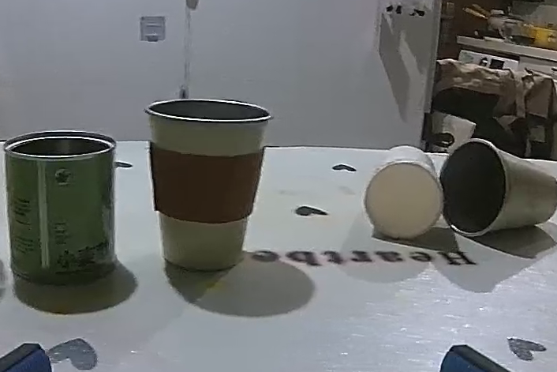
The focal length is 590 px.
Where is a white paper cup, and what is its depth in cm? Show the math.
Position in the image: (404, 192)
Edge pixels: (365, 205), (438, 181)
Size in the image = √((438 − 365)² + (205 − 181)²) = 77 px
Physical size ≈ 6.3 cm
Depth = focal length × physical size ÷ size in the image = 590 × 6.3 ÷ 77 = 48.3 cm
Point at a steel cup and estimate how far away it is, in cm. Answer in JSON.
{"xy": [499, 189], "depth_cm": 48.8}
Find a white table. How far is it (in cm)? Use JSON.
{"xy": [247, 347], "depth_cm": 30.8}
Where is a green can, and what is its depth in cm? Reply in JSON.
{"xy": [61, 216], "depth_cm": 34.7}
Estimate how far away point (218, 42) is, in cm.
129.9
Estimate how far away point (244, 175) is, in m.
0.379
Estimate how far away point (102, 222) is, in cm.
36.7
